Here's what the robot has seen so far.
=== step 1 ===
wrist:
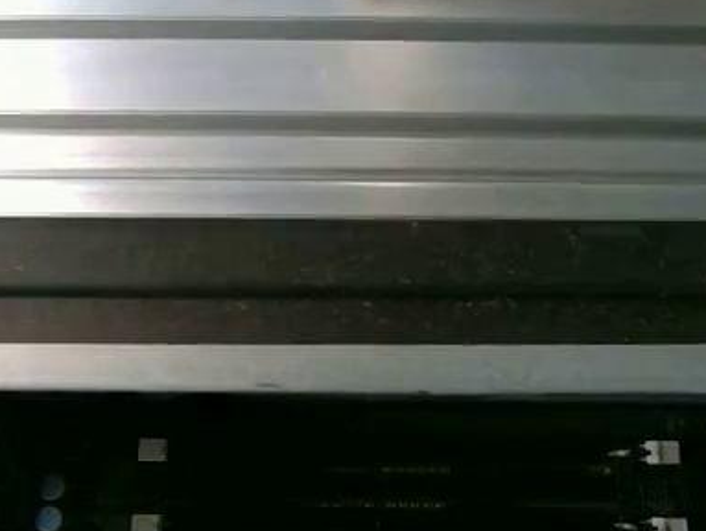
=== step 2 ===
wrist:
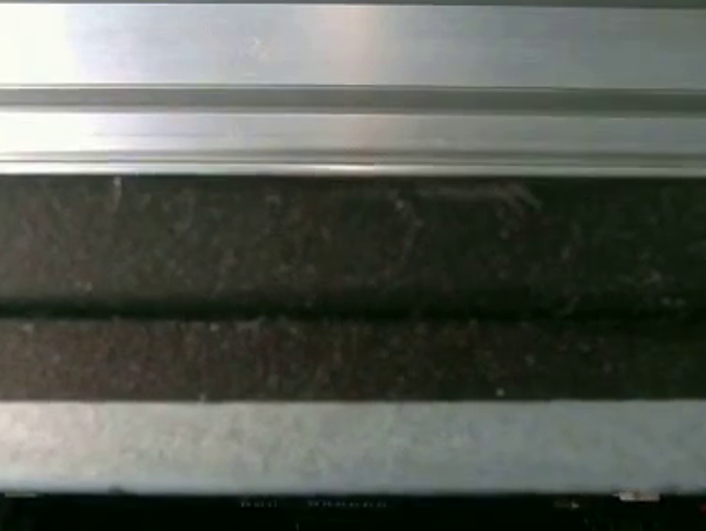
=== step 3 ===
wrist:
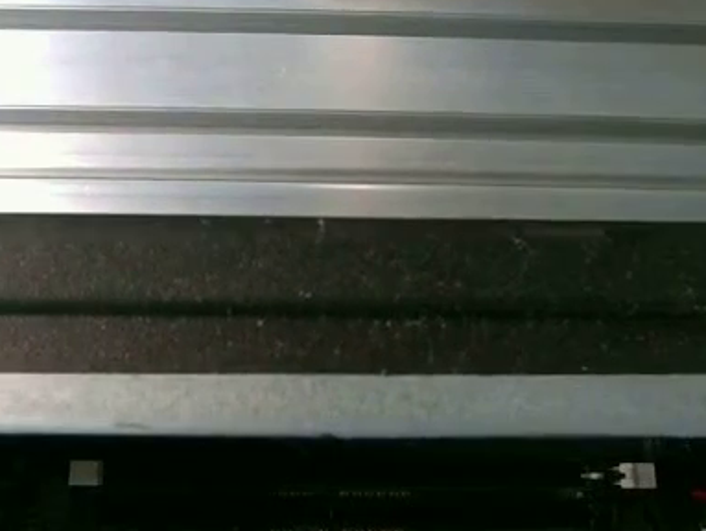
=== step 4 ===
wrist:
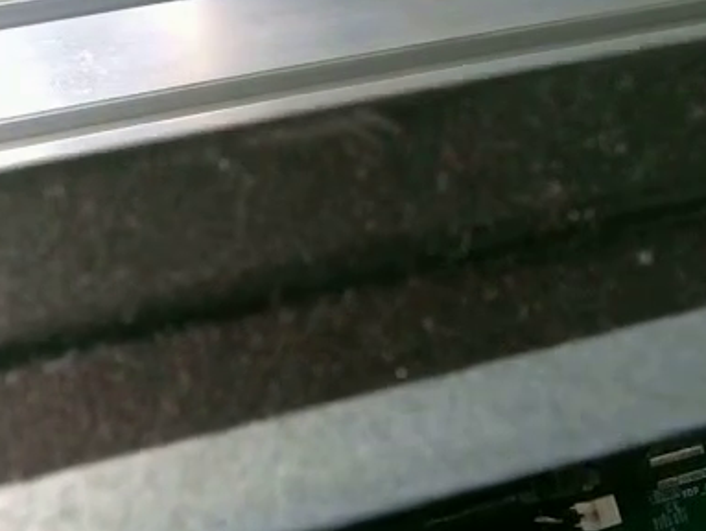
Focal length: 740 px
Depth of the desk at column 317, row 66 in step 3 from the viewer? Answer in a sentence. The estimated depth of the desk at column 317, row 66 in step 3 from the camera is 26.1cm.
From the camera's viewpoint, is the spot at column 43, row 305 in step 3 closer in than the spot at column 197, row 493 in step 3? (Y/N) Y
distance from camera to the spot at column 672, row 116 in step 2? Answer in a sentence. Along the camera's viewing axis, the spot at column 672, row 116 in step 2 is 24.1cm out.
